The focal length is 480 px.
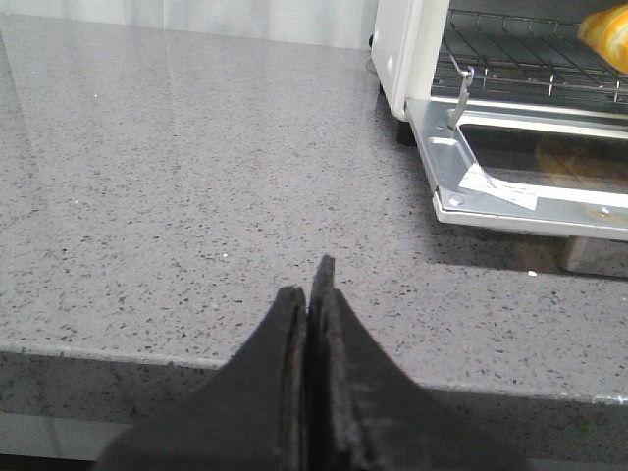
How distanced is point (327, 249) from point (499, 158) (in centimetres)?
20.3

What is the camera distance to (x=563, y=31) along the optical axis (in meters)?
0.536

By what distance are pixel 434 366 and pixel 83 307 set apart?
145mm

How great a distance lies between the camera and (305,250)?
251 millimetres

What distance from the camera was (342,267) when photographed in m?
0.240

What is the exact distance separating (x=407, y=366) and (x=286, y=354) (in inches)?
4.54

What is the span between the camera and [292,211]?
286 mm

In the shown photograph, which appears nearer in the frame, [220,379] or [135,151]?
[220,379]

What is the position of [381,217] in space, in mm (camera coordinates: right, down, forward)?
(40, 2, 288)

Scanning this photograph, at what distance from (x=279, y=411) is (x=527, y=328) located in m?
0.179

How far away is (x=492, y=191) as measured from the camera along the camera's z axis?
249mm

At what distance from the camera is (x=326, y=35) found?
2.371 ft

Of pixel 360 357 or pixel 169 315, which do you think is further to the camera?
pixel 169 315

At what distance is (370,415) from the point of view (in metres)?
0.065

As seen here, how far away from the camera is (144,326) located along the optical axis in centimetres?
19.6

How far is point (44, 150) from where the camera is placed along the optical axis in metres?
0.330

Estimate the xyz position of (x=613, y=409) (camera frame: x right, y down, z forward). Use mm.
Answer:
(112, 74, 182)

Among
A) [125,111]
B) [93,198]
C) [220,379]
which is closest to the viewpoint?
[220,379]

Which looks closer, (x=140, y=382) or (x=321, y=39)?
(x=140, y=382)

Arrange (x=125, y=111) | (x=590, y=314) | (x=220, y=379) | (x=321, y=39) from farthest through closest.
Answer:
1. (x=321, y=39)
2. (x=125, y=111)
3. (x=590, y=314)
4. (x=220, y=379)

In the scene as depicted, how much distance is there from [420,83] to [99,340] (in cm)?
27.7

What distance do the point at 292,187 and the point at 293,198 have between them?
15mm

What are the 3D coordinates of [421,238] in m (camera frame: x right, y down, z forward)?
(0.060, 0.014, 0.270)
